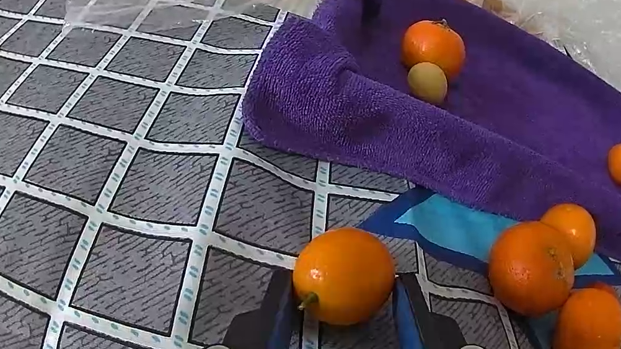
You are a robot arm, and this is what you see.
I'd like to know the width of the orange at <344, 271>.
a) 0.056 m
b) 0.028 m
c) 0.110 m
b) 0.028 m
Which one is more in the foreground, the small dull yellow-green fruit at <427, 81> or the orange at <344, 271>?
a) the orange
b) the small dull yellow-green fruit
a) the orange
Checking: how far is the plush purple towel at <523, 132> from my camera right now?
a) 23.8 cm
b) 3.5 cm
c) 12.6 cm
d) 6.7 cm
a) 23.8 cm
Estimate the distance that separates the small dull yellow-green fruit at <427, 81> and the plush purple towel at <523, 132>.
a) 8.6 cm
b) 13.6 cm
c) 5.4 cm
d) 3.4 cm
a) 8.6 cm
